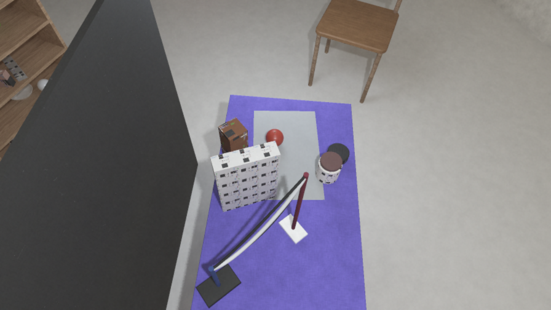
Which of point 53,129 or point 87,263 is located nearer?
point 53,129

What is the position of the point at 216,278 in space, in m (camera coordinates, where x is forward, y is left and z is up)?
(0.930, 0.164, -0.341)

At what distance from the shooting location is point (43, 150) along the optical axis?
0.66 m

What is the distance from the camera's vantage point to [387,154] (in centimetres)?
210.2

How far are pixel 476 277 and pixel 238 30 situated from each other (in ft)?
7.56

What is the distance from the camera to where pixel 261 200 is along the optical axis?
118.5 cm

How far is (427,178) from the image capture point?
202.3 cm

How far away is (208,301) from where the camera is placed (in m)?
1.00

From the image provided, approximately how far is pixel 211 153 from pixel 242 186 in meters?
1.04

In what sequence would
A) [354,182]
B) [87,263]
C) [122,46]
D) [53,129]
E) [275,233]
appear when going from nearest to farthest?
[53,129] < [87,263] < [122,46] < [275,233] < [354,182]

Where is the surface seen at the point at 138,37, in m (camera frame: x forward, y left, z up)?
(1.047, 0.428, 0.365)

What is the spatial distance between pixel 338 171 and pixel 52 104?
849mm

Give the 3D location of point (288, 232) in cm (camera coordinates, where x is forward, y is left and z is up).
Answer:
(112.2, -4.4, -25.8)

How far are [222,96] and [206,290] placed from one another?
1.53 metres

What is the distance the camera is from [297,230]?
3.694 ft

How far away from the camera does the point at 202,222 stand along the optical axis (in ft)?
5.95

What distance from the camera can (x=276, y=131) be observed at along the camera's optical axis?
50.42 inches

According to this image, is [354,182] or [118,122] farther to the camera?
[354,182]

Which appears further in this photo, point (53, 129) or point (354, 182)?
point (354, 182)

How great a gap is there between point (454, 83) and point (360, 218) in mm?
1350

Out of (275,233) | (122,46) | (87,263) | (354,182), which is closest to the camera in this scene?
(87,263)

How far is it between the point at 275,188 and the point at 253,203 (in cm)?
10.4

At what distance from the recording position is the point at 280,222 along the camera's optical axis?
1138 mm
